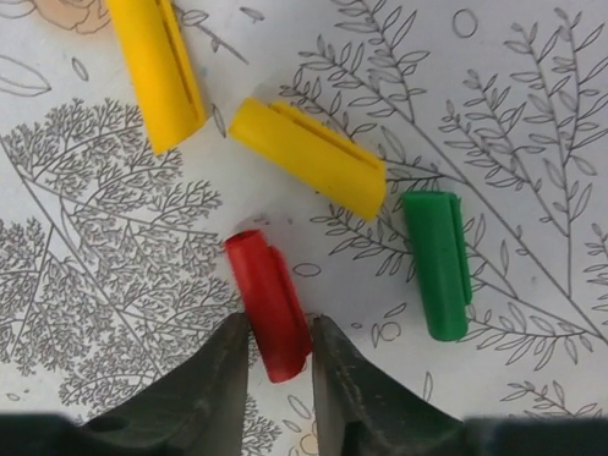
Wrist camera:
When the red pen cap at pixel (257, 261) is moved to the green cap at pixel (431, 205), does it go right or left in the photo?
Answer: right
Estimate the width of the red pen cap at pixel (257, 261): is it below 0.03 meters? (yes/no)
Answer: yes
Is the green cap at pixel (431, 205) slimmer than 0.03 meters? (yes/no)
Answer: yes
